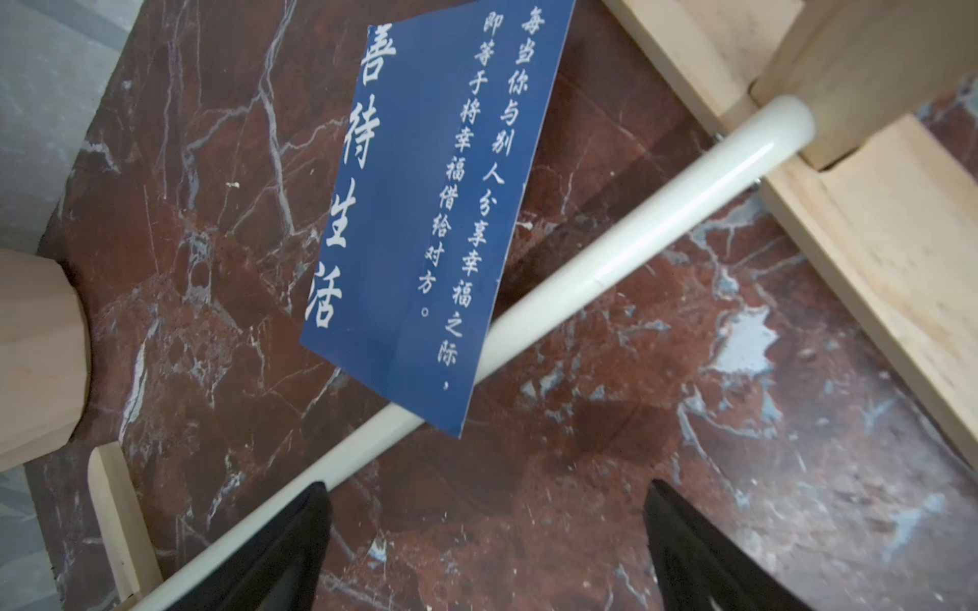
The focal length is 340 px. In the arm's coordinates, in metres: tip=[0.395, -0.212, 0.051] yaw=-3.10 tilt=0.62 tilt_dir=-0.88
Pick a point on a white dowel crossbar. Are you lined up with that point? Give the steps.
White dowel crossbar: pixel (776, 132)
Going straight down, the gripper lands at: (528, 444)
Gap right in the picture ~ 0.071 m
Gap up in the picture ~ 0.089 m
Picture right, in the arm's axes = (cos(yaw), sin(yaw)) = (cos(-3.10), sin(-3.10)) = (-0.999, -0.042)
Picture up, in the arm's axes = (-sin(yaw), cos(yaw)) = (0.042, -0.999)
Move = gap right * picture right + gap up * picture up = 0.071 * (-0.999, -0.042) + 0.089 * (0.042, -0.999) = (-0.067, -0.092) m
Target = tip + move = (0.395, -0.212) + (-0.067, -0.092) = (0.328, -0.304) m
Length of the move = sqrt((-0.067)**2 + (-0.092)**2) = 0.114 m
Lined up (within 0.02 m)? 0.114 >= 0.02, so no
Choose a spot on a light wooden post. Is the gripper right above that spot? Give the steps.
Light wooden post: pixel (867, 58)
Going straight down, the gripper lands at: (528, 444)
Gap right in the picture ~ 0.076 m
Gap up in the picture ~ 0.089 m
Picture right, in the arm's axes = (cos(yaw), sin(yaw)) = (cos(-3.10), sin(-3.10)) = (-0.999, -0.042)
Picture up, in the arm's axes = (-sin(yaw), cos(yaw)) = (0.042, -0.999)
Move = gap right * picture right + gap up * picture up = 0.076 * (-0.999, -0.042) + 0.089 * (0.042, -0.999) = (-0.072, -0.092) m
Target = tip + move = (0.395, -0.212) + (-0.072, -0.092) = (0.323, -0.304) m
Length of the move = sqrt((-0.072)**2 + (-0.092)**2) = 0.117 m
Lined up (within 0.02 m)? 0.117 >= 0.02, so no
